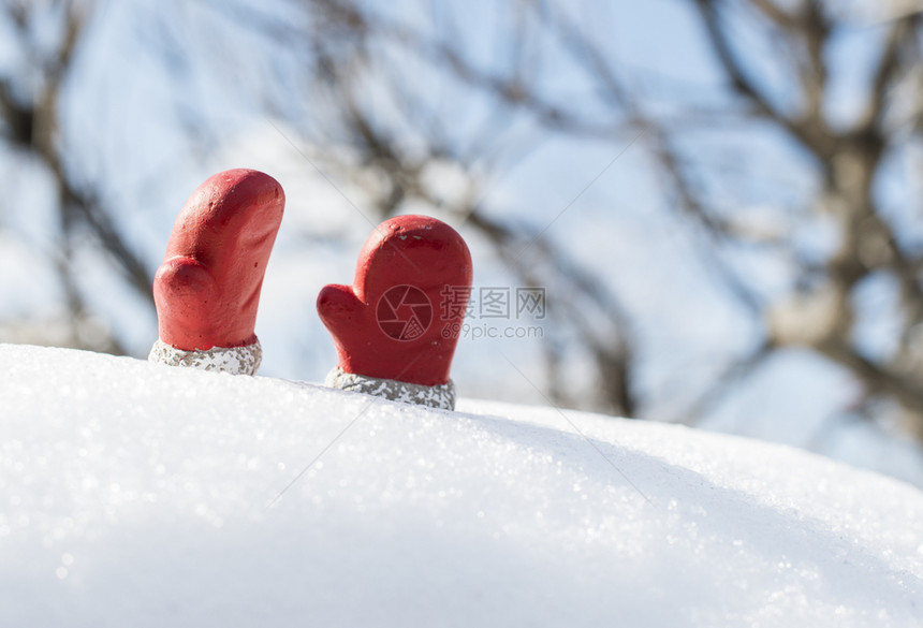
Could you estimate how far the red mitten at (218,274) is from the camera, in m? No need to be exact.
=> Close to 0.20 m.
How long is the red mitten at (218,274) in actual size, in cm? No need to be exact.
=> Looks like 4 cm.
